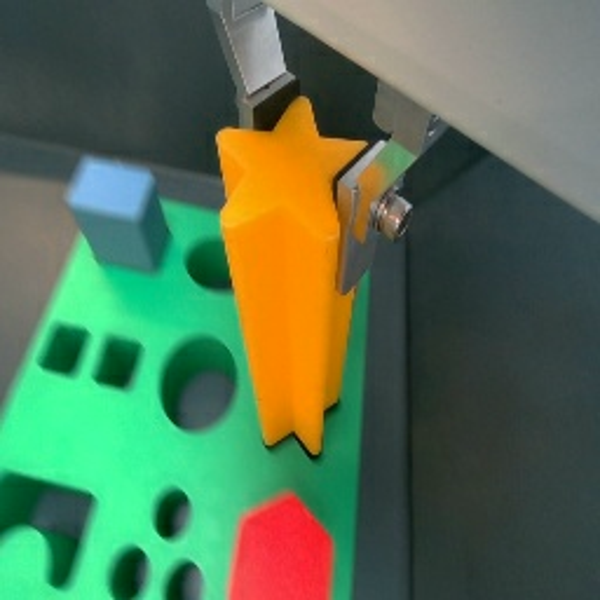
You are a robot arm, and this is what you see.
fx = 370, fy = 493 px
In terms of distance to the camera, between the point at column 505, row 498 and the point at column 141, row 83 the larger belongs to the point at column 141, row 83.
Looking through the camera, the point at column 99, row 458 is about twenty-three centimetres away.
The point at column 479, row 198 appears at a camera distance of thirty-two centimetres.
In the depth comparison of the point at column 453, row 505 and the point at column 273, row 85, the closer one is the point at column 273, row 85.
